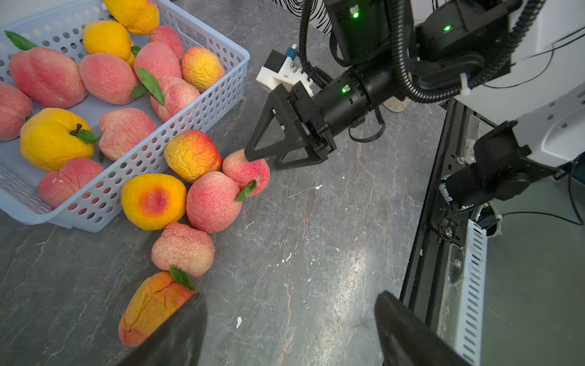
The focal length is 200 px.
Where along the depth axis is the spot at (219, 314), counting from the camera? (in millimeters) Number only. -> 257
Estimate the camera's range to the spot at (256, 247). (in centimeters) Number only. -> 30.0
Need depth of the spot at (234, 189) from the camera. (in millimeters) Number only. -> 263
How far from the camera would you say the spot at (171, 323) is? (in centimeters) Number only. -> 7.3
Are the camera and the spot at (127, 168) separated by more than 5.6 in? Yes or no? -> Yes.
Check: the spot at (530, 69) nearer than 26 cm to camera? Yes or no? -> No.
